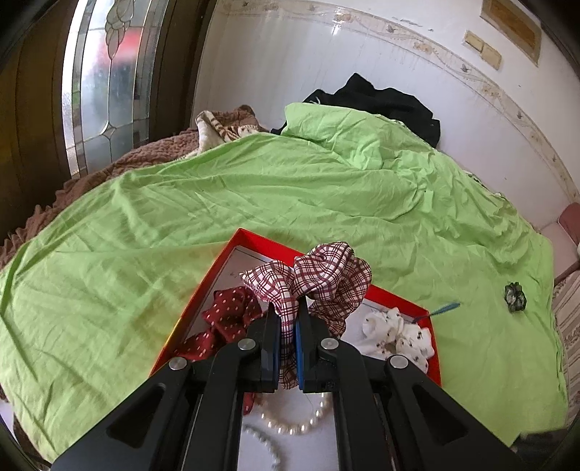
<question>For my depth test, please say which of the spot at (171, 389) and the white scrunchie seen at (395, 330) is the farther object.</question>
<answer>the white scrunchie seen at (395, 330)</answer>
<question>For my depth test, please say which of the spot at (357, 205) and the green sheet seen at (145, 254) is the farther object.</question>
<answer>the spot at (357, 205)</answer>
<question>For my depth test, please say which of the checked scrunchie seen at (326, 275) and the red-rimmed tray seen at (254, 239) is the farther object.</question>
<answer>the red-rimmed tray</answer>
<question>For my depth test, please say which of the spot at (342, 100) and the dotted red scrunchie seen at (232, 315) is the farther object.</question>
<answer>the spot at (342, 100)</answer>
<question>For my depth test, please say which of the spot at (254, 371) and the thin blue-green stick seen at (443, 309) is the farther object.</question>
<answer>the thin blue-green stick seen at (443, 309)</answer>
